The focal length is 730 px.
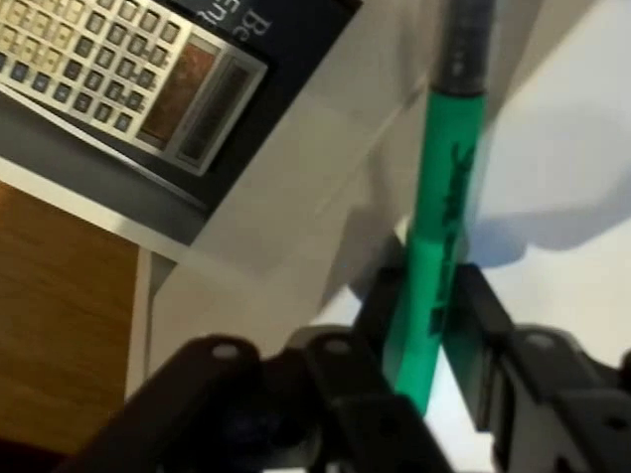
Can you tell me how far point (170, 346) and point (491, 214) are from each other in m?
0.176

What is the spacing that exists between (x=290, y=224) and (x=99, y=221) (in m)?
0.169

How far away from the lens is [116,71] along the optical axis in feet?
1.135

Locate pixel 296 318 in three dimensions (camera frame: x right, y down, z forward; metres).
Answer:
(-0.005, 0.021, 0.190)

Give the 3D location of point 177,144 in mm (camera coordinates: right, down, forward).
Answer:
(-71, -47, 373)

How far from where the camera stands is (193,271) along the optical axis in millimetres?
318

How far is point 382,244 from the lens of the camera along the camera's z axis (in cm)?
17.0

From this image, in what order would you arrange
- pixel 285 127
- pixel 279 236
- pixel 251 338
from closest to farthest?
pixel 251 338 < pixel 279 236 < pixel 285 127

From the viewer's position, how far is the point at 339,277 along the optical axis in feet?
0.594

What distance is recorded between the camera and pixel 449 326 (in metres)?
0.169

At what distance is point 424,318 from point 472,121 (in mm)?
43

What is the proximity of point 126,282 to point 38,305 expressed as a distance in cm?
13.8

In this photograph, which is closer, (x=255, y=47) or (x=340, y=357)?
(x=340, y=357)

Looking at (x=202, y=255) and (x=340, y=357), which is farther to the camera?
(x=202, y=255)

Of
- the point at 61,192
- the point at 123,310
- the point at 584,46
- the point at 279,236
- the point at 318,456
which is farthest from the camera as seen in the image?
the point at 123,310

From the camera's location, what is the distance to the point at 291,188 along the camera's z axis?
25.8 cm

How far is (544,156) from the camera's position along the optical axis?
15.8 centimetres

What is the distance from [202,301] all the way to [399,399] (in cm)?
18.8

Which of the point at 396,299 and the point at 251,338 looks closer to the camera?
the point at 396,299

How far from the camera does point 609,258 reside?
0.584ft

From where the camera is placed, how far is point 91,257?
1038 millimetres

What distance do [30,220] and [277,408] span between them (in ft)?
3.136

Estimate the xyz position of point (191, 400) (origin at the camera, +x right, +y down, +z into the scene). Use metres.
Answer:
(-0.019, 0.025, 0.110)
